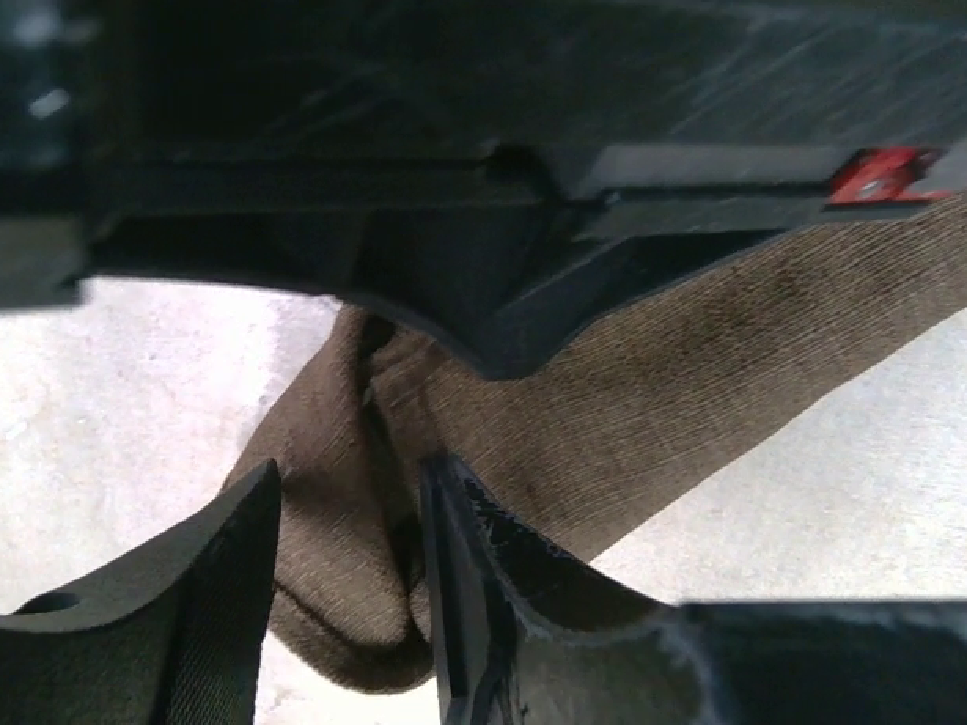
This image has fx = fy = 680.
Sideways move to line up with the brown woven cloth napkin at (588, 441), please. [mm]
Something like 49 millimeters to the right.
